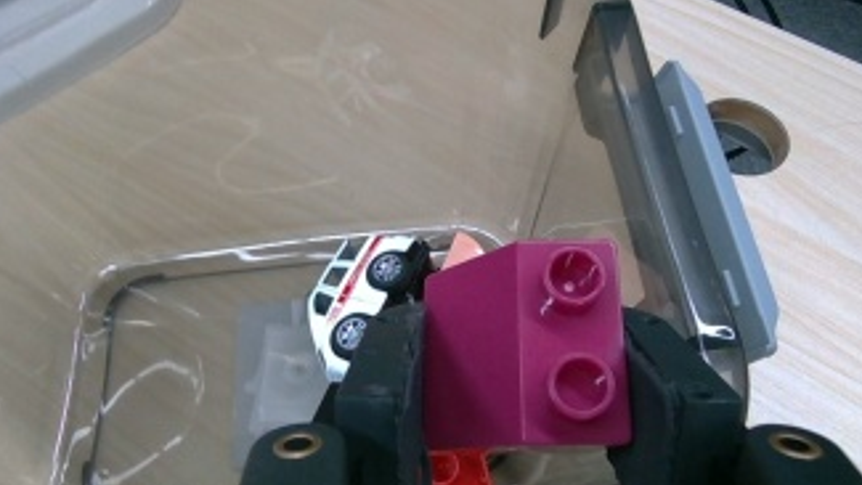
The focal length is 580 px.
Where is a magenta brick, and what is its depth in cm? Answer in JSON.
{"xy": [523, 332], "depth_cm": 8.5}
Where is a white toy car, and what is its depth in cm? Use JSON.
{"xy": [380, 266], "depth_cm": 21.2}
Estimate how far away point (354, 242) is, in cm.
22.7
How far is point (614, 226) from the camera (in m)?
0.152
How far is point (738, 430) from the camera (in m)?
0.072
